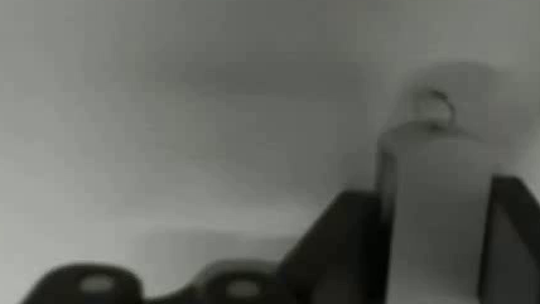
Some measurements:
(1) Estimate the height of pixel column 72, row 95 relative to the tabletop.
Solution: Its height is 0.0 centimeters.
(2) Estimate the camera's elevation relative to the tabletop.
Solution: It's 13.6 centimeters up.
